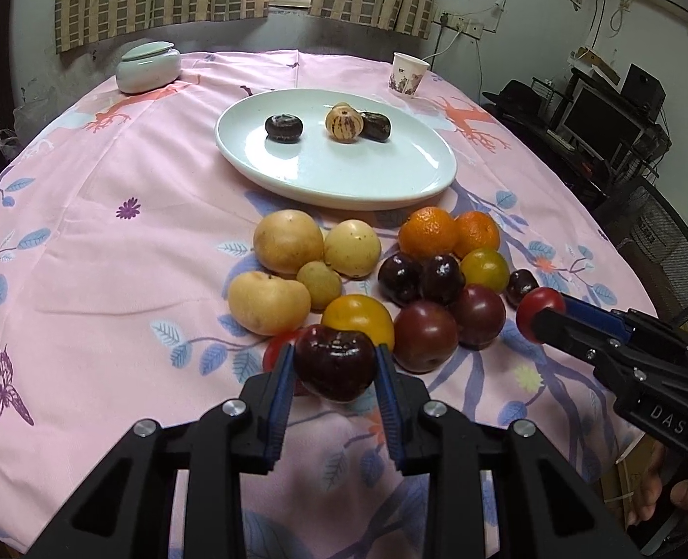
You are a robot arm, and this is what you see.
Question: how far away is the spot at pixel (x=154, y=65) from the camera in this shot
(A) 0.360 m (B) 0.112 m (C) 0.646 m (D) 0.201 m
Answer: A

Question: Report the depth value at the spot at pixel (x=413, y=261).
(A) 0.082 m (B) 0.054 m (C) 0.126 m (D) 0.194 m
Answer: D

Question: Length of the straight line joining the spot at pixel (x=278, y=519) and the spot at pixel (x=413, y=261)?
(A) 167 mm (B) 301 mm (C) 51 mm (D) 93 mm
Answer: A

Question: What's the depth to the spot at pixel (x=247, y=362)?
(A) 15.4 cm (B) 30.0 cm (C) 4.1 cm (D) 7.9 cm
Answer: A

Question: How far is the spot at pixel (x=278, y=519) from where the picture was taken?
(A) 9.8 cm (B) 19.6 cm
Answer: A

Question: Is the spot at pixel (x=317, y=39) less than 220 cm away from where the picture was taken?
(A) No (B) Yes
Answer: B

